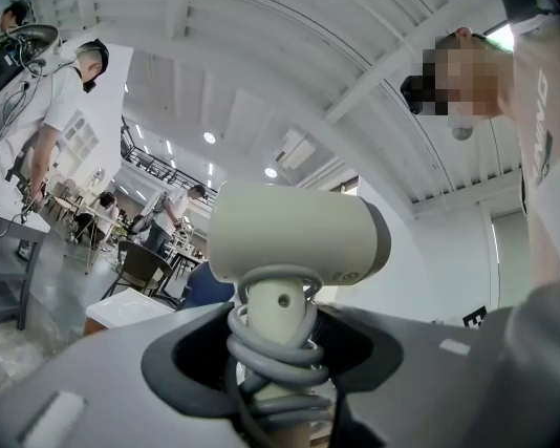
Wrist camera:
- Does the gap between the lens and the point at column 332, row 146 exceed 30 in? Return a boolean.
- True
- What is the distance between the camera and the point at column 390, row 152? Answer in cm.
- 159.5 cm
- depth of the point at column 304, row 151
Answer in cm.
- 504.5 cm
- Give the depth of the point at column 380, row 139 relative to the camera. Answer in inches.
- 59.5 in
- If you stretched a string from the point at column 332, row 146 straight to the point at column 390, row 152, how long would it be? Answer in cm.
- 75.2 cm
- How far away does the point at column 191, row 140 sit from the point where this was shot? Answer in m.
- 6.122 m
